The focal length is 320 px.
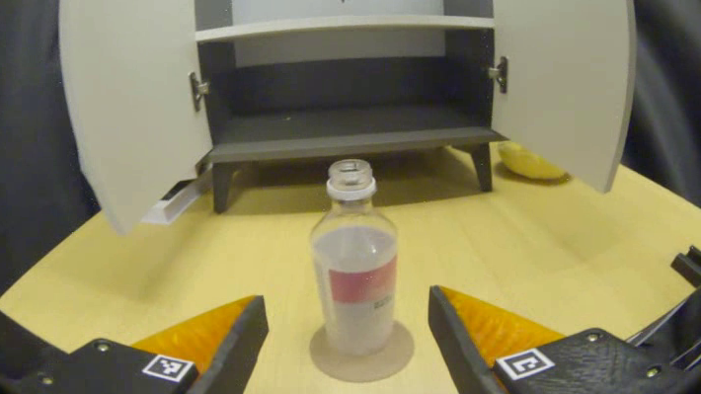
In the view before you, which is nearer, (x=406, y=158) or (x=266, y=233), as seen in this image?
(x=266, y=233)

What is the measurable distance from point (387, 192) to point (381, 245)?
15.33 inches

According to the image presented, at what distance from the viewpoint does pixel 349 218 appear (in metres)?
0.22

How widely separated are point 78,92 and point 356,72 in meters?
0.60

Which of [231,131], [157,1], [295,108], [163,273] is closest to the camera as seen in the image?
[157,1]

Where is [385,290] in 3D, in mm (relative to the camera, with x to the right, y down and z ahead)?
(28, 87, 245)

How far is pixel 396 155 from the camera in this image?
0.76 meters

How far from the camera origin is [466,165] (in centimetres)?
68.8

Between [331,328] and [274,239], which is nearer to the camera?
[331,328]

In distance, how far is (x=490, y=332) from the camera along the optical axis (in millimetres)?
109

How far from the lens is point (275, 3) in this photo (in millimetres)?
599

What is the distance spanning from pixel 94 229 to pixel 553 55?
851 mm

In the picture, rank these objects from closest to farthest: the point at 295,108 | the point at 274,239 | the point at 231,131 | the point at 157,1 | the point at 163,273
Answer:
the point at 157,1
the point at 163,273
the point at 274,239
the point at 231,131
the point at 295,108

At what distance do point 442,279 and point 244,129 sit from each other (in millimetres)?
461

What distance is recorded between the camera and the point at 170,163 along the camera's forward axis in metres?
0.35

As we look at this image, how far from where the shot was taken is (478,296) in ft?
1.16

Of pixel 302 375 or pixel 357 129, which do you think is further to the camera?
pixel 357 129

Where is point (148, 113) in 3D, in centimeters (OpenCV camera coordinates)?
(-23.5, -9.9, 29.9)

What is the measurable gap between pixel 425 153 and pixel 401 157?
0.221 ft

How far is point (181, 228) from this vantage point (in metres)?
0.52

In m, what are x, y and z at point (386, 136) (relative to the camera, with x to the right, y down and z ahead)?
(0.059, -0.109, 0.500)

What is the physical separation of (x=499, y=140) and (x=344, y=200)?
1.277 feet

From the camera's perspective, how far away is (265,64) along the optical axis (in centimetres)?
64.4
